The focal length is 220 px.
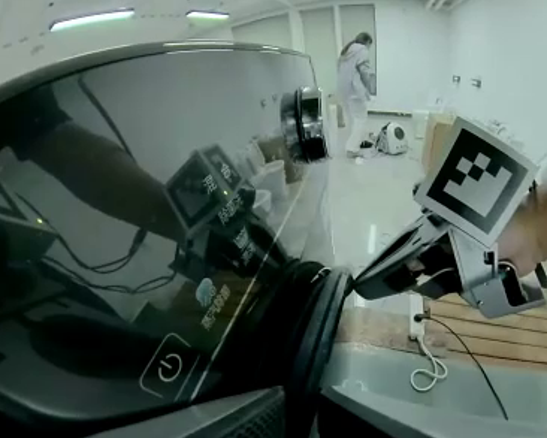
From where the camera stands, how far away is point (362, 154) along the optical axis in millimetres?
2992

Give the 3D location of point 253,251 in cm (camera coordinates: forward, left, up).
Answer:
(10.4, 1.0, -1.5)

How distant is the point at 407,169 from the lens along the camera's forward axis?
2488 mm

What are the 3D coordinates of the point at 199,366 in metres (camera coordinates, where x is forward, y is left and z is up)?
(0.065, 0.027, -0.050)

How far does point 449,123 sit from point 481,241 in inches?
104.73

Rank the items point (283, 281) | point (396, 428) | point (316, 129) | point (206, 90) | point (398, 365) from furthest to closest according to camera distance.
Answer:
1. point (398, 365)
2. point (316, 129)
3. point (283, 281)
4. point (206, 90)
5. point (396, 428)

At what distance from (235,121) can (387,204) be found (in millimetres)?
2142

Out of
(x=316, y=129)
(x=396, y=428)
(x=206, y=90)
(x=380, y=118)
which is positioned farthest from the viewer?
(x=380, y=118)

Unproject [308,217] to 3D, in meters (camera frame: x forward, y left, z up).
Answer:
(0.195, -0.030, 0.002)

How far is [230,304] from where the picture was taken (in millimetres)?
85

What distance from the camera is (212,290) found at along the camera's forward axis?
3.01 inches

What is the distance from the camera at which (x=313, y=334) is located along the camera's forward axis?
0.109 meters

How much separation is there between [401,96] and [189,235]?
567.1 centimetres

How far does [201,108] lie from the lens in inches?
3.05

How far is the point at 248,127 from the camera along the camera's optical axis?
0.355ft

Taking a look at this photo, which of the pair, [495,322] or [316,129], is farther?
[495,322]

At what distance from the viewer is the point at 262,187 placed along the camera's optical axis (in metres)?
0.117

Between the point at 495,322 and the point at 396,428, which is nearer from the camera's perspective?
the point at 396,428

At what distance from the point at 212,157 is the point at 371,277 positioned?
178 millimetres

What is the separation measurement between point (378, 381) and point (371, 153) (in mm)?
3011

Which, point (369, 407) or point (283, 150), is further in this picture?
point (283, 150)

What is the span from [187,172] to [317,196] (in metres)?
0.170

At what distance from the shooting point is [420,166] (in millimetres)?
2526
